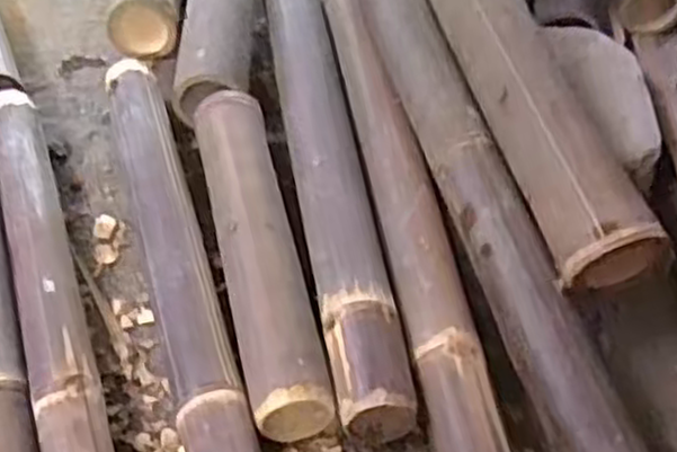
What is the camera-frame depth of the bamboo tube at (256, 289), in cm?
74.9
